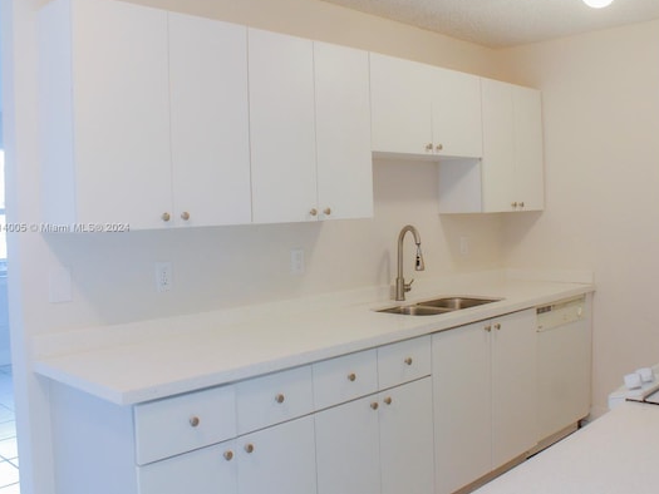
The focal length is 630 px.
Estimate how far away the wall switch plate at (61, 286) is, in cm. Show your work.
Opposite edges: (59, 266), (60, 302)
Real size ≈ 13.3 cm
Size in the image = √((60 - 59)² + (302 - 266)²) = 36 px
Distance from the camera = focal length × real size / size in the image = 630 × 13.3 / 36 = 232.8 cm
